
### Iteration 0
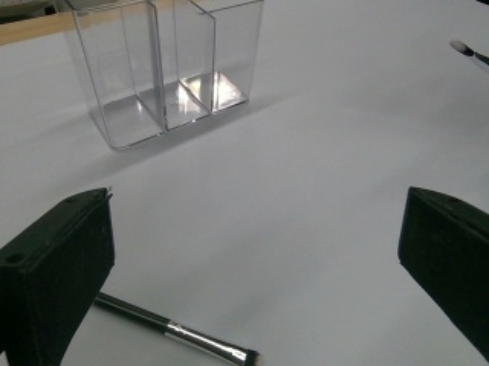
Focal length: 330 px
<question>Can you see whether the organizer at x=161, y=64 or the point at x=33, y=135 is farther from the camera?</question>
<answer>the point at x=33, y=135</answer>
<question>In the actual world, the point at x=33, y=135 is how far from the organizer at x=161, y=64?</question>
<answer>11.8 cm</answer>
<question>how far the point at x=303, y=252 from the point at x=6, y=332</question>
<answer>16.6 cm</answer>
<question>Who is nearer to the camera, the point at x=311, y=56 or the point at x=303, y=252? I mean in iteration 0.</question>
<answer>the point at x=303, y=252</answer>

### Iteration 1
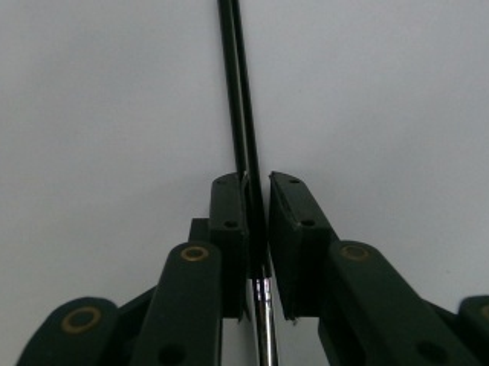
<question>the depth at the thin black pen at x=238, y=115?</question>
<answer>11.3 cm</answer>
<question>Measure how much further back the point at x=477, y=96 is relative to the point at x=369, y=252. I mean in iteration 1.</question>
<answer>4.9 cm</answer>
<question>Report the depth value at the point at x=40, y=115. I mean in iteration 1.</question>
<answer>11.0 cm</answer>

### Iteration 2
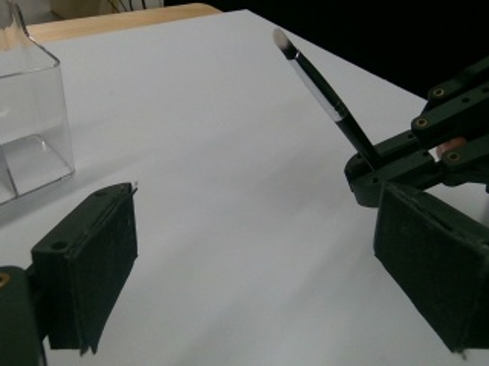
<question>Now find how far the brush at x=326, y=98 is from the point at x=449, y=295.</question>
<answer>8.5 cm</answer>
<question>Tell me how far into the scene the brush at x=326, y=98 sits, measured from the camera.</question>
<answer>13.5 cm</answer>
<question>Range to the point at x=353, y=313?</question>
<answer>21.2 cm</answer>

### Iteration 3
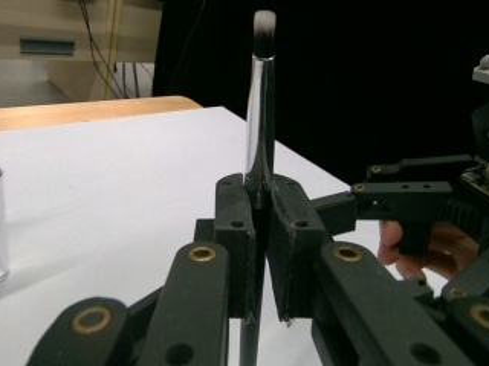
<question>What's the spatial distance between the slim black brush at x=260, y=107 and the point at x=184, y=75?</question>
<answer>150.8 cm</answer>
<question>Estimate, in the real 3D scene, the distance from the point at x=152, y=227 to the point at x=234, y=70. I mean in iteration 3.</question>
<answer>127.6 cm</answer>

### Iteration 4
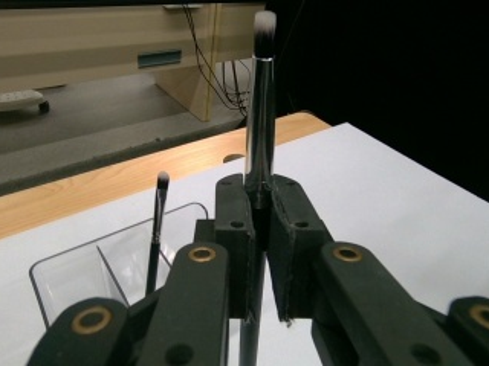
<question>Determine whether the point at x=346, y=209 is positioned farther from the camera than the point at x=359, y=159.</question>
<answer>no</answer>
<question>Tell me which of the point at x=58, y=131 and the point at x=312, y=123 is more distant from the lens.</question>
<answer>the point at x=58, y=131</answer>
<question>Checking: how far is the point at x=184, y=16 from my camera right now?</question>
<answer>143.2 cm</answer>
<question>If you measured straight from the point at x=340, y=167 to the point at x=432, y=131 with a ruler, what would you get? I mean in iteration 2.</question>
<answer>13.4 cm</answer>
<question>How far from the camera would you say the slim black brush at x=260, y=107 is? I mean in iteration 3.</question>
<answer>8.8 cm</answer>

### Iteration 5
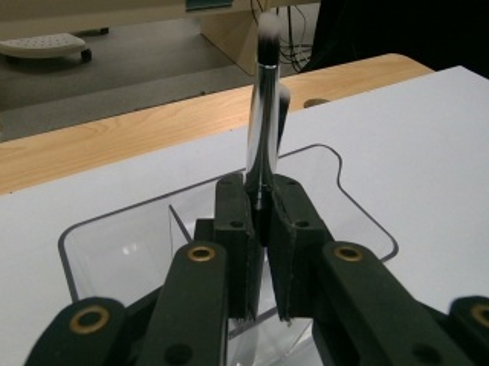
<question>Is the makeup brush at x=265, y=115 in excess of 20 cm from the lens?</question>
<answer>no</answer>
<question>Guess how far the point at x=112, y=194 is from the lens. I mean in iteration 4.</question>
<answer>43.1 cm</answer>
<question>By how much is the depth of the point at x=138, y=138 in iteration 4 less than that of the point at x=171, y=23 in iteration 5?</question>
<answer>45.2 cm</answer>
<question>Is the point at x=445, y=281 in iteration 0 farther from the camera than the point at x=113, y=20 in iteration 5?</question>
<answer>no</answer>
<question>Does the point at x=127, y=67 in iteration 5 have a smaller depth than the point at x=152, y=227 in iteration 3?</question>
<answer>no</answer>
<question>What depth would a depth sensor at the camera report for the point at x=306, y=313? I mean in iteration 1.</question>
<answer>8.1 cm</answer>
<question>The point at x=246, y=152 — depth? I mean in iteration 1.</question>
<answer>11.1 cm</answer>
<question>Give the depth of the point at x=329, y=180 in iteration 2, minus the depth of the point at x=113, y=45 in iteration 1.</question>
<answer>18.7 cm</answer>
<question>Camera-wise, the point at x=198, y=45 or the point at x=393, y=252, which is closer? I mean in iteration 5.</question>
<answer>the point at x=393, y=252</answer>
